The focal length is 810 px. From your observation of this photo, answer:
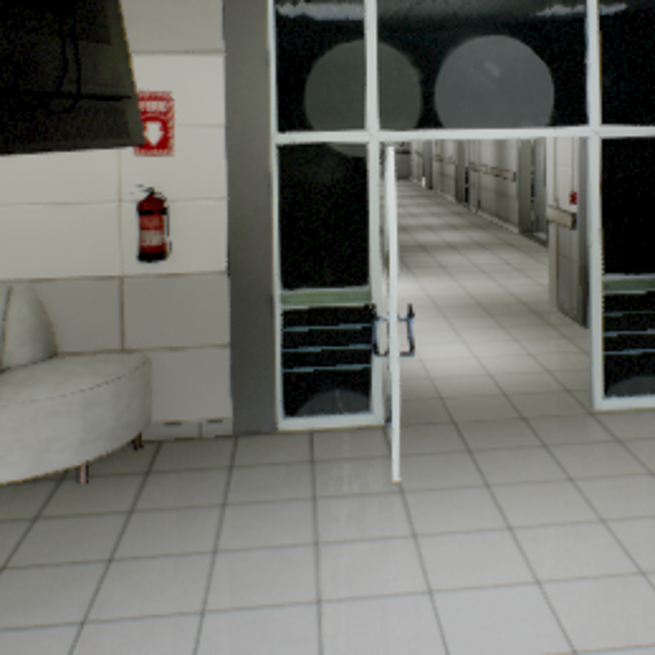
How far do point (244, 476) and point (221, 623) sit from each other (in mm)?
1440

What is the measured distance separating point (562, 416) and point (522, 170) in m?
9.21

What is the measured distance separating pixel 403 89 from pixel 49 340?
2.87 metres

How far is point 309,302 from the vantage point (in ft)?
18.9

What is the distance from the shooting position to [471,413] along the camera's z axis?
20.0ft

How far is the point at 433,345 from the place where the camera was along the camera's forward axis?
7854 mm

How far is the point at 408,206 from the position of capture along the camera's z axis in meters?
20.1

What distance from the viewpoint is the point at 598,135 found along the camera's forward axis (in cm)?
552

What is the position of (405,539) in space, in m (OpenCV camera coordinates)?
(0.42, 1.01, 4.45)

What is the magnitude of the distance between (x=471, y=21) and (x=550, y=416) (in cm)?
287

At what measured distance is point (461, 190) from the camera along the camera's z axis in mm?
20308

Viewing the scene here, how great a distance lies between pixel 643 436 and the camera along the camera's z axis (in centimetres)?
554

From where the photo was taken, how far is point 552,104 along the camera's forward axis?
5.48 m

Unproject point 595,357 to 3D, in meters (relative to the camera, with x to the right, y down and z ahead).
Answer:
(1.96, 0.18, 5.93)

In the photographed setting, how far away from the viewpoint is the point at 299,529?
4.62 metres

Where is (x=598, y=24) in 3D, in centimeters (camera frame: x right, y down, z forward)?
(195, -217, 535)

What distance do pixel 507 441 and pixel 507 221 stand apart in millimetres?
10653
